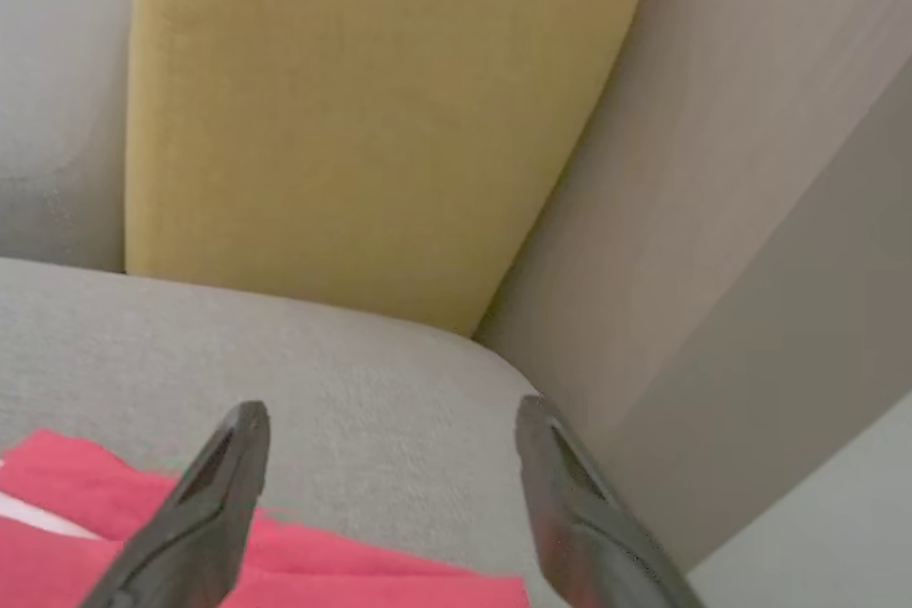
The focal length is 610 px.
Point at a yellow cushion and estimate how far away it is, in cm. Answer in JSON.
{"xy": [385, 10], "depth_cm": 33.5}
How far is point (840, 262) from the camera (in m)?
0.320
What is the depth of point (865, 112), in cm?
28.0
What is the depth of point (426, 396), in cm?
36.5
